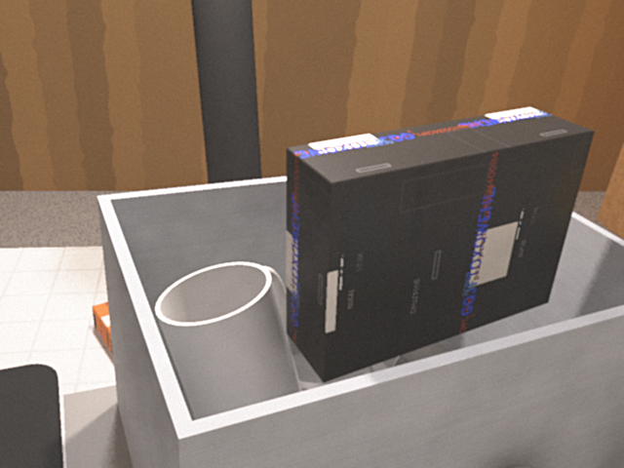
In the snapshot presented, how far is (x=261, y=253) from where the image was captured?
1.802 ft

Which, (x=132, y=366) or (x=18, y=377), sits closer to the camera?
(x=132, y=366)

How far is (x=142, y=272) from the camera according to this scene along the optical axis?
1.657 ft

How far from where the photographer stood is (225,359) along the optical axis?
393 millimetres

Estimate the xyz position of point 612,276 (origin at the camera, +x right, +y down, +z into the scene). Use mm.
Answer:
(245, 35, 480)

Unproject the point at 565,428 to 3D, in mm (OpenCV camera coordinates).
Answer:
(183, 140, 423)

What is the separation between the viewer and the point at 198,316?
46.1 centimetres

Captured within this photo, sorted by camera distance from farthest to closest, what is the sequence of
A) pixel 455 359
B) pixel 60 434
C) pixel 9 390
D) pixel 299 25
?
pixel 299 25 > pixel 9 390 > pixel 60 434 > pixel 455 359

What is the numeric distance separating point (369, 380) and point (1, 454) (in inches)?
14.28

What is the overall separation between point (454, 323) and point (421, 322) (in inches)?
1.34

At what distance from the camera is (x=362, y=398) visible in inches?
12.01

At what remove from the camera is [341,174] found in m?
0.335

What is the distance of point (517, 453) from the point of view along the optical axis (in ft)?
1.342

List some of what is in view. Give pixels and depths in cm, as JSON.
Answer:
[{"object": "mug", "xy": [231, 343], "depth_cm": 38.9}, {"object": "box", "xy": [424, 232], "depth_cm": 37.6}]

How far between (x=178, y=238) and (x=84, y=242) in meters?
2.206

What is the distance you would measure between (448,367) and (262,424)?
0.358ft

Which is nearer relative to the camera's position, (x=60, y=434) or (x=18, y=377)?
(x=60, y=434)

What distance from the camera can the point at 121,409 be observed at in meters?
0.536
